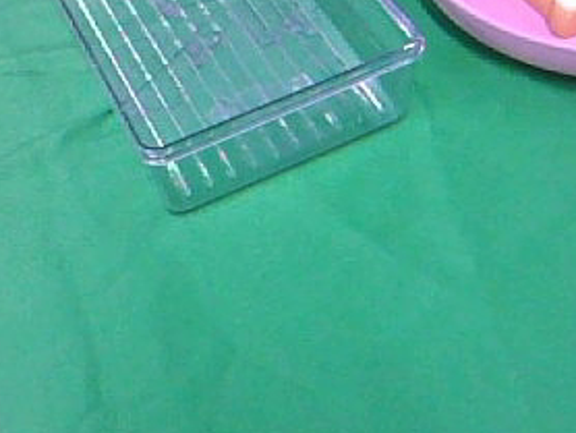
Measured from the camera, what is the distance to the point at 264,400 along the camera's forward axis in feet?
1.294

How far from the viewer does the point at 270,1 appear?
527 mm

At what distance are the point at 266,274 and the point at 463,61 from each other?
0.152 metres

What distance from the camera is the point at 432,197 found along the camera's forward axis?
44.6cm

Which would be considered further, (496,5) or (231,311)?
(496,5)

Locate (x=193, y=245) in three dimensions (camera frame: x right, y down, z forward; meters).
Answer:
(-0.040, 0.012, 0.439)

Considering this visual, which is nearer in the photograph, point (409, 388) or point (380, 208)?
point (409, 388)

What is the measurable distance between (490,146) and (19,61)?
238 mm

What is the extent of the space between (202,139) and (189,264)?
0.183 ft

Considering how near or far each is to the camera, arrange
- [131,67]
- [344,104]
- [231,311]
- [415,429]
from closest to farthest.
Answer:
[415,429], [231,311], [344,104], [131,67]

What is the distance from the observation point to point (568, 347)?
39.9 centimetres

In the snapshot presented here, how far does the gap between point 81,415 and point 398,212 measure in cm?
15.4

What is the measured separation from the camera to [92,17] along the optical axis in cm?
52.9

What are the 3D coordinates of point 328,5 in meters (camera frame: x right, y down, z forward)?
(0.021, -0.107, 0.512)

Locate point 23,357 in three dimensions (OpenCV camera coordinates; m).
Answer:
(-0.105, 0.055, 0.413)

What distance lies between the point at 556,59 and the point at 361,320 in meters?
0.154

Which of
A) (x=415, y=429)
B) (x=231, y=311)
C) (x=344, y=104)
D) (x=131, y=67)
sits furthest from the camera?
(x=131, y=67)

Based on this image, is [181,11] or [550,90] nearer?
[550,90]

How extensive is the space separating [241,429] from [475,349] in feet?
0.312

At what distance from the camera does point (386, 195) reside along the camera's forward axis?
0.448 meters

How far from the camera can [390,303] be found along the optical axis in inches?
16.39

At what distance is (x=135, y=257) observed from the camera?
17.22 inches

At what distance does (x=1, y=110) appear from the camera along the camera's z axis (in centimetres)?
49.4
